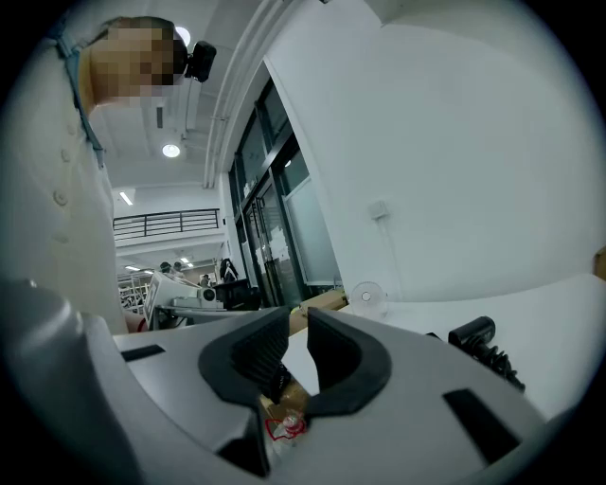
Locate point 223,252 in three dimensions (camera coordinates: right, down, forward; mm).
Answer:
(-2532, 458, 4357)

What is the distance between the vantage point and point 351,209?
0.864 metres

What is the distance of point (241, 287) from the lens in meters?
0.967

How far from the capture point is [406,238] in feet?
2.056

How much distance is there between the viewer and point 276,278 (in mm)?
2561

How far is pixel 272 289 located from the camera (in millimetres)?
2574

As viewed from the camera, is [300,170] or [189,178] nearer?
[300,170]

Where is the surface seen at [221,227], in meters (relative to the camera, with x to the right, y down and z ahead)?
(-2.619, -0.351, 4.328)

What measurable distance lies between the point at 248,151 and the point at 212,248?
3.221 m

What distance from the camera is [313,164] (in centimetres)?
103.1

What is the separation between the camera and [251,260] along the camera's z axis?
342.7 centimetres

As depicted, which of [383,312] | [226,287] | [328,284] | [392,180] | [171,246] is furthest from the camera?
[171,246]

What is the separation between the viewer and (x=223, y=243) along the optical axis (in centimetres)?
429.1

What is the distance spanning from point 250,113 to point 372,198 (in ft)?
11.973

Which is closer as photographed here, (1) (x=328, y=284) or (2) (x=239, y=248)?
(1) (x=328, y=284)

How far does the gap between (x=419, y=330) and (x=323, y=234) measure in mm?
1255

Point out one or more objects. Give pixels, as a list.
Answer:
- hair dryer (471,332)

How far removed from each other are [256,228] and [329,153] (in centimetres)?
225.9
